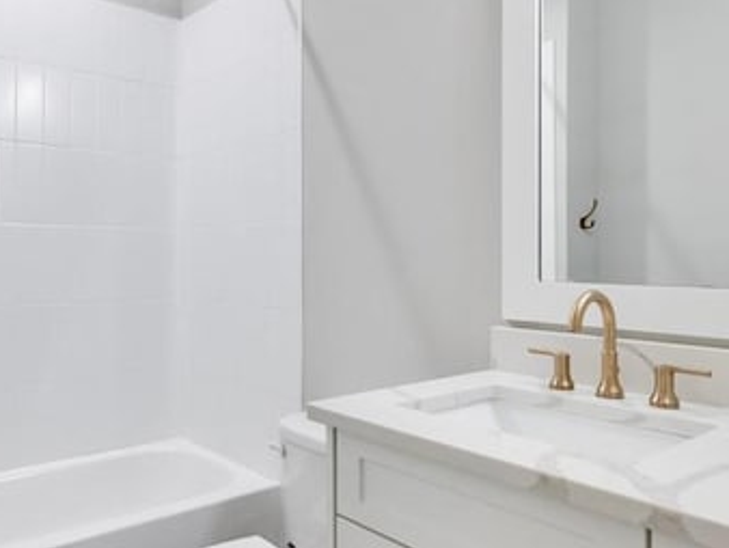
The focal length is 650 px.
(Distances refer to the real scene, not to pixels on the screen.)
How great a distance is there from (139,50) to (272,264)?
1.09m

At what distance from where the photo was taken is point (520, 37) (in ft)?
4.67

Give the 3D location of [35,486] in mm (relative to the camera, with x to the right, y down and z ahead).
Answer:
(-1159, 745, 2228)

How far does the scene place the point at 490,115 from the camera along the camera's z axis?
152cm

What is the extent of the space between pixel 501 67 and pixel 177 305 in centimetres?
169

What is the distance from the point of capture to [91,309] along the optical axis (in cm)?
242

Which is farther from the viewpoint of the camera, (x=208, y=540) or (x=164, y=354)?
(x=164, y=354)

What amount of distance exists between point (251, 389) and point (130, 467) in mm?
626

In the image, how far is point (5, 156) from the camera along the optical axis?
2188 mm

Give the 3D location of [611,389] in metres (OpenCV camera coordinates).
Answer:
(0.43, 0.20, 1.20)

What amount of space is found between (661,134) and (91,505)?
220 centimetres

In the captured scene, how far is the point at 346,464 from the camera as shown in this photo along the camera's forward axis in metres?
1.10

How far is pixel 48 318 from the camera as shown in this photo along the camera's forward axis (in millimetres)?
2308

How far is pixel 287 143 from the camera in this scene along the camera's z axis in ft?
6.91

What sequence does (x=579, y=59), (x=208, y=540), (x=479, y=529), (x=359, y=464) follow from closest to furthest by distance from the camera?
(x=479, y=529), (x=359, y=464), (x=579, y=59), (x=208, y=540)

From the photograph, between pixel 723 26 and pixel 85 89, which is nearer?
pixel 723 26

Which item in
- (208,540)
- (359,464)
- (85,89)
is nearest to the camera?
(359,464)

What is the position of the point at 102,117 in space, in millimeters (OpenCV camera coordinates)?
(-1016, -605, 2428)

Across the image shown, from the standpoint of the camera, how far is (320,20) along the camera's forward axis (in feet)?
6.45

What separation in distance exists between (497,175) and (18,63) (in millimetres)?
1765

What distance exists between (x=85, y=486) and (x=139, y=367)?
0.47 m

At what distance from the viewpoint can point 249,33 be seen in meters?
2.27

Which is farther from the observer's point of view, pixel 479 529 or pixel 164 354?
pixel 164 354
